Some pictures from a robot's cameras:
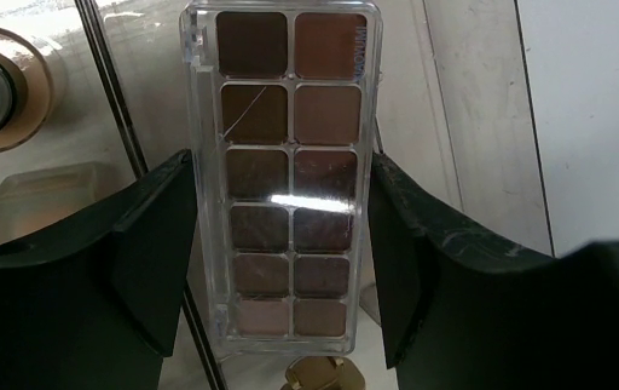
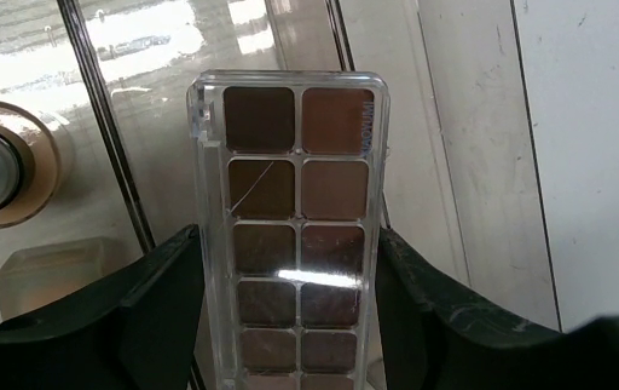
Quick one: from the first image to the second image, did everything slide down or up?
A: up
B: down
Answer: B: down
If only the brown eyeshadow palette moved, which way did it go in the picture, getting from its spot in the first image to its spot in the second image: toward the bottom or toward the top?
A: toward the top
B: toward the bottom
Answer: B: toward the bottom
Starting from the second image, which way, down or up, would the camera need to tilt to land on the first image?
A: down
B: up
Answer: A: down
